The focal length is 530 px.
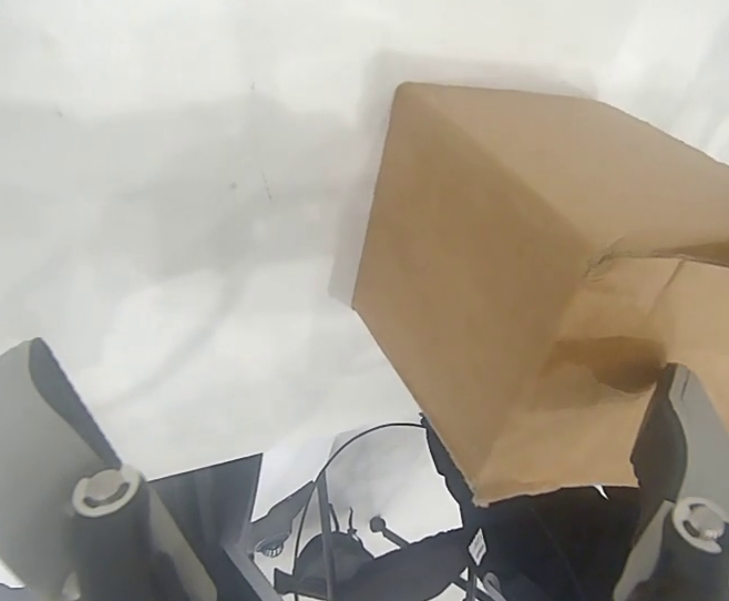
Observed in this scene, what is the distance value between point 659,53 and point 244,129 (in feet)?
0.465

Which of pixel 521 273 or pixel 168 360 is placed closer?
pixel 521 273

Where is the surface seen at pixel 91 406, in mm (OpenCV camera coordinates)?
(-85, 33, 167)

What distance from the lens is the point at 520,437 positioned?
122mm

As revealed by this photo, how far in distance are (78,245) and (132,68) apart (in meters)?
0.044

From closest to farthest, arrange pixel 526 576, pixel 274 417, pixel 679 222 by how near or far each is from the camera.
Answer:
pixel 679 222 < pixel 274 417 < pixel 526 576

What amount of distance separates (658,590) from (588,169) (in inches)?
3.46

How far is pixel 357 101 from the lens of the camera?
0.141 meters

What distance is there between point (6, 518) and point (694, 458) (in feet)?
0.373

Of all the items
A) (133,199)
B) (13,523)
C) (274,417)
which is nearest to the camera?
(13,523)

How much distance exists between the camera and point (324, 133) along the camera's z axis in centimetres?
14.4

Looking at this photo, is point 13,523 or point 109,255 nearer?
point 13,523

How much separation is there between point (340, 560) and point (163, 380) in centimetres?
144.6

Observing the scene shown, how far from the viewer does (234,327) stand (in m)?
0.172

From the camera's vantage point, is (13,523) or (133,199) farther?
(133,199)

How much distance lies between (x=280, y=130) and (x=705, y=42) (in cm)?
15.6

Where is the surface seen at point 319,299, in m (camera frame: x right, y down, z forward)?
(-0.015, 0.000, 0.180)

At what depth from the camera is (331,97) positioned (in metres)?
0.138

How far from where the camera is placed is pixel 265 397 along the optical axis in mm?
200

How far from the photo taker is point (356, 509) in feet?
6.255

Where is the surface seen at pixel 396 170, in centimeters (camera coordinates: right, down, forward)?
(0.9, -3.5, 14.8)

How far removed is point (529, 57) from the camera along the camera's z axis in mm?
155

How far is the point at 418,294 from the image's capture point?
145 mm
